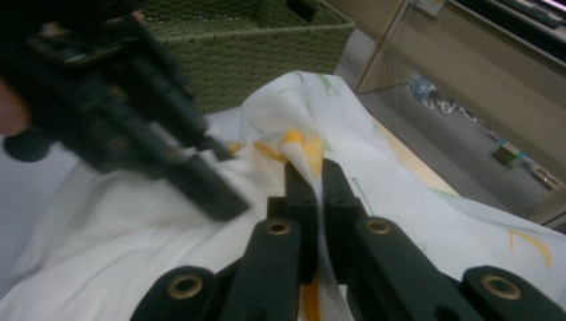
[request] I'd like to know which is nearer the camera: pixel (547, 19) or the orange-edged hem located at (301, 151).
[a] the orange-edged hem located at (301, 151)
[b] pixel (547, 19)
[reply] a
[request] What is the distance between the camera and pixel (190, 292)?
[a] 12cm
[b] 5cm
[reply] b
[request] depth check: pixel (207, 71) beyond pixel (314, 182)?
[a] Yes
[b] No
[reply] a
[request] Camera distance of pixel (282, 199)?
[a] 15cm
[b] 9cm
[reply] b
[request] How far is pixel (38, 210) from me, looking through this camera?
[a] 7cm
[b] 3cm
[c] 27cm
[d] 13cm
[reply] c
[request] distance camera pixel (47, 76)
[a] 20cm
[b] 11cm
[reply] b
